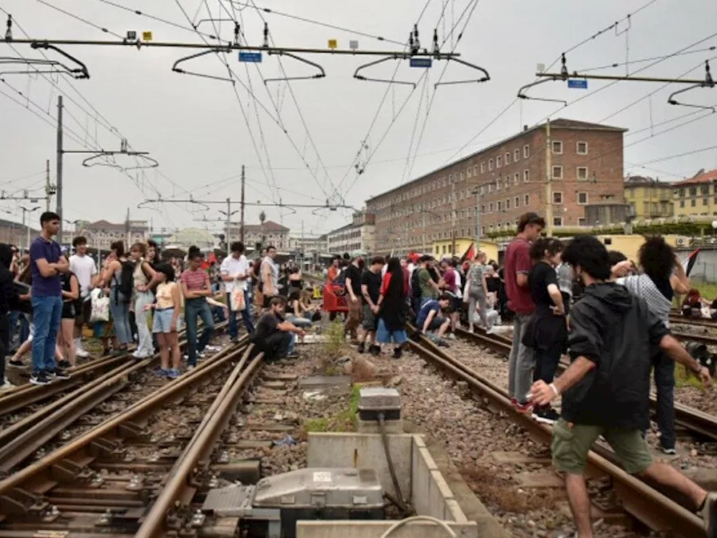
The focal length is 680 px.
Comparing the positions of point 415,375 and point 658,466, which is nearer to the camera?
point 658,466

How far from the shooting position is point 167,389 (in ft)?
24.9

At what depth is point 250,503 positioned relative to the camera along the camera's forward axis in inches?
161

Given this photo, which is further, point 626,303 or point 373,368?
point 373,368

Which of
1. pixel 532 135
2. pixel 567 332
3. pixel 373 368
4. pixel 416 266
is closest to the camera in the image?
pixel 567 332

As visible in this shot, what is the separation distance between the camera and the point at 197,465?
4989 millimetres

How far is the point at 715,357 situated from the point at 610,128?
69.5m

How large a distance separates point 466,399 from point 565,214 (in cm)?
6910

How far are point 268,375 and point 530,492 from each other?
5.58 m

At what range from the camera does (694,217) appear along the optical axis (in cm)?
4758

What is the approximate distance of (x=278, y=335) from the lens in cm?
1126

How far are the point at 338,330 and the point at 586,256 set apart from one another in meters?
9.04

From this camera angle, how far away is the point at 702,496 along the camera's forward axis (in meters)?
3.64

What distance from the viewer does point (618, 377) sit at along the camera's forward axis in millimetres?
3715

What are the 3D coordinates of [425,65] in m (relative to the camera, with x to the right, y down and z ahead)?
(1.21, -3.72, 12.54)

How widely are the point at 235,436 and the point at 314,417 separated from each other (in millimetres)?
1091

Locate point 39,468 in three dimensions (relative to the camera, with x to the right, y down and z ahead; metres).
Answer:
(-2.17, 1.36, 4.51)

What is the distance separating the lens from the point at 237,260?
12.7 m

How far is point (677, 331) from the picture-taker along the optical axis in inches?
652

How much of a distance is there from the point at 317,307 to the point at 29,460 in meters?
16.4

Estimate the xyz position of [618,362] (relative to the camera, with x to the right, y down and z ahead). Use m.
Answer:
(1.38, 0.50, 3.72)

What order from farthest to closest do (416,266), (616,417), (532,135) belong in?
(532,135)
(416,266)
(616,417)
